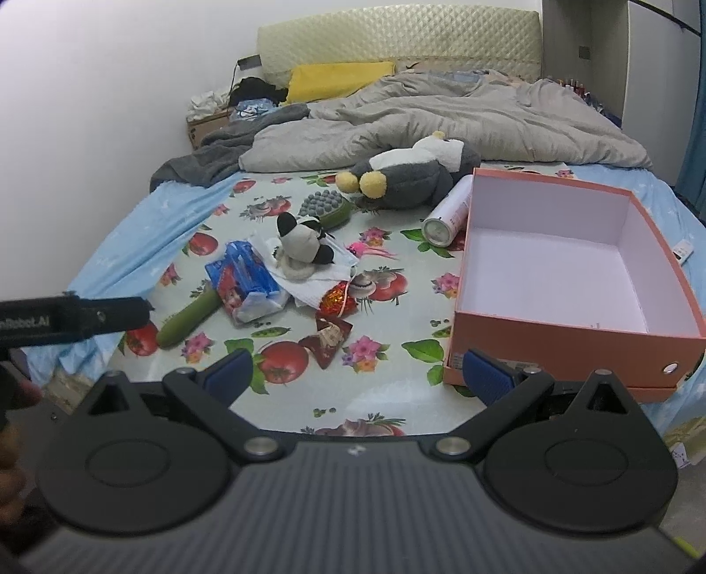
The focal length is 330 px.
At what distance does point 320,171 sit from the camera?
848 millimetres

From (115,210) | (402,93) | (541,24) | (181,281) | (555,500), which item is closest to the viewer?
(555,500)

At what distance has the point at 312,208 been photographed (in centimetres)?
61.9

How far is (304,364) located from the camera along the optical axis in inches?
15.87

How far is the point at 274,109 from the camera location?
5.405ft

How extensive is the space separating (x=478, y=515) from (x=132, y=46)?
205.3cm

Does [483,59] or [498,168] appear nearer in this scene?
[498,168]

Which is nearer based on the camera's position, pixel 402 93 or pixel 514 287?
pixel 514 287

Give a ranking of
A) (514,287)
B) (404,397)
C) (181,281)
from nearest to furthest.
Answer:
(404,397) < (514,287) < (181,281)

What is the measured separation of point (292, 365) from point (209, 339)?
0.148 m

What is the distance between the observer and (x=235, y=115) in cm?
164.9

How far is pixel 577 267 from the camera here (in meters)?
0.461

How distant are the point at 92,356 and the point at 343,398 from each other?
1.583 ft

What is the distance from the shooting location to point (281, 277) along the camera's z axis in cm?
48.7

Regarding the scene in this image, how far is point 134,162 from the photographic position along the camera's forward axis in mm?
1348

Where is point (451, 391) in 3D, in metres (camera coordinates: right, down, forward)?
(0.105, 0.135, 0.345)

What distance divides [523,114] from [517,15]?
51.43 inches

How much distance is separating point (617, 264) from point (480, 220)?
27.8 centimetres

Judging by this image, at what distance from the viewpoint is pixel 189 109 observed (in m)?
1.718

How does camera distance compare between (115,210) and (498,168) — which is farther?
(115,210)

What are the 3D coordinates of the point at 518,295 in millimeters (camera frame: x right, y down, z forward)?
(234, 33, 440)

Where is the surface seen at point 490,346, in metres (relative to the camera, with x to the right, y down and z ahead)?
(0.127, 0.071, 0.293)

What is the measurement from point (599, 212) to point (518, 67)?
68.58 inches
